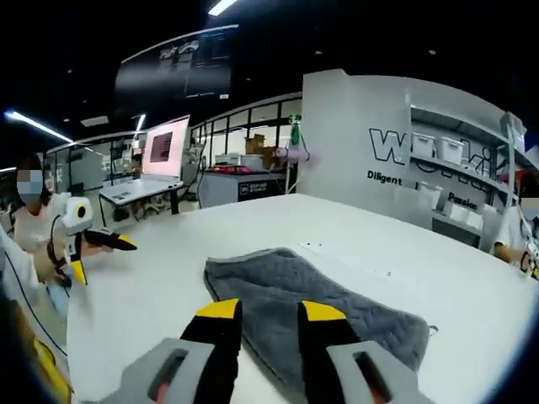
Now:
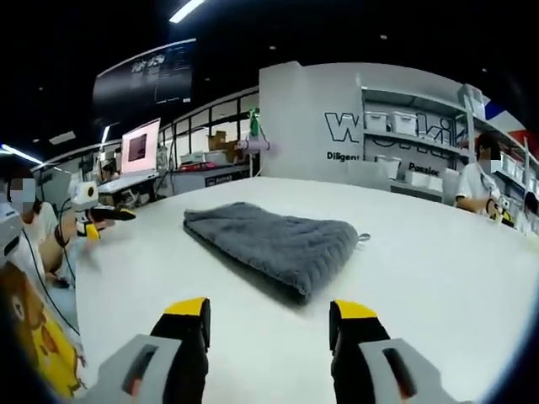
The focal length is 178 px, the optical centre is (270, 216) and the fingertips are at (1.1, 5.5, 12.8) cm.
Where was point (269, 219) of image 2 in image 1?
[328, 296]
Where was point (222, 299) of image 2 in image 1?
out of view
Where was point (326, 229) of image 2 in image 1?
[403, 334]
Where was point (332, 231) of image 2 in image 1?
[409, 338]
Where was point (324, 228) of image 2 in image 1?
[401, 332]
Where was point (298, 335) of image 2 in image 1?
out of view
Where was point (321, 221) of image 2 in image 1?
[395, 315]
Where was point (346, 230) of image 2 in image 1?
[424, 337]
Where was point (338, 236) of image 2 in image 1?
[414, 348]
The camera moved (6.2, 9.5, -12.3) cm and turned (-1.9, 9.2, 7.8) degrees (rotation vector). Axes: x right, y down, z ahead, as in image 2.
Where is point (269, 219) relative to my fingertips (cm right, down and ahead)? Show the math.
In image 1: (328, 296)
Lens distortion: too large to triangulate
Depth ≈ 37.0 cm
Right of the camera ≈ -0.1 cm
Down from the camera ≈ 0.5 cm
From the fingertips = (right, down, depth) - fingertips = (-0.1, 0.5, 37.0) - (1.1, 5.5, 12.8) = (-1.2, -5.0, 24.2) cm
If I closed now, would that point be between the fingertips? no
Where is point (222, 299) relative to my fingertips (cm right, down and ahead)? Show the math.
In image 1: out of view, so can't triangulate
Depth ≈ 21.1 cm
Right of the camera ≈ -6.3 cm
Down from the camera ≈ 10.9 cm
From the fingertips = (right, down, depth) - fingertips = (-6.3, 10.9, 21.1) - (1.1, 5.5, 12.8) = (-7.4, 5.4, 8.3) cm
If I closed now, would that point be between the fingertips? no
